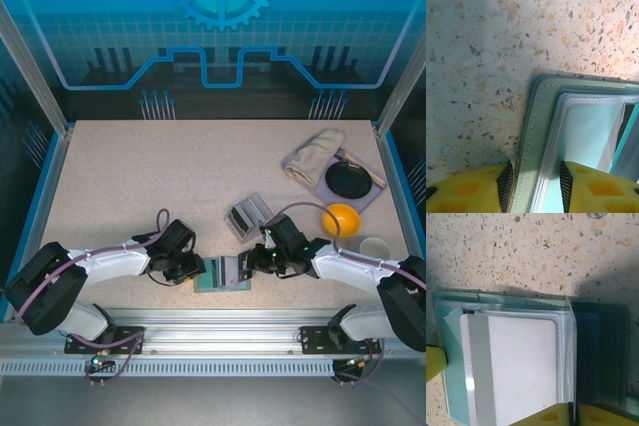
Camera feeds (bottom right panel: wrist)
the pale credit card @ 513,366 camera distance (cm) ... 14
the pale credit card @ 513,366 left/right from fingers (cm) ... left: 3
